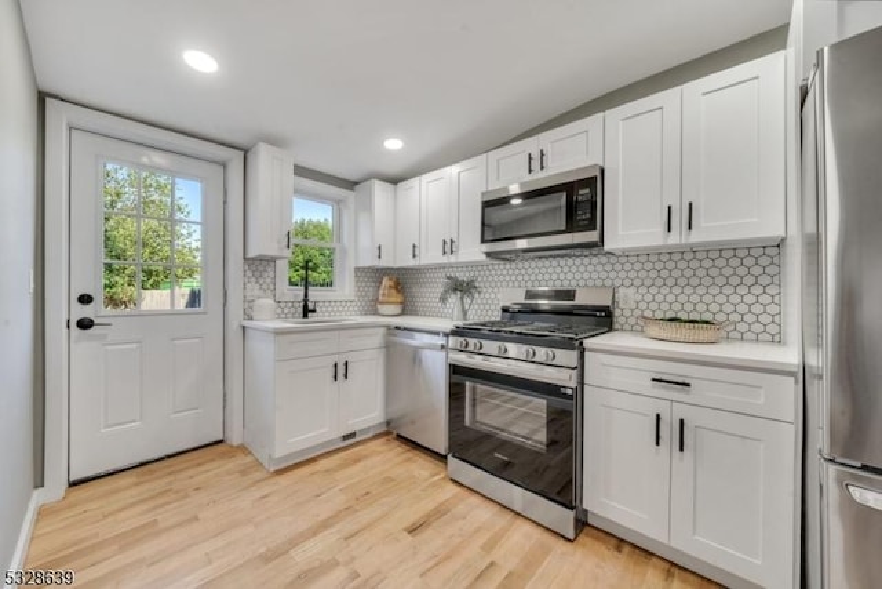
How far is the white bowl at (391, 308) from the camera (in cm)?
347.2
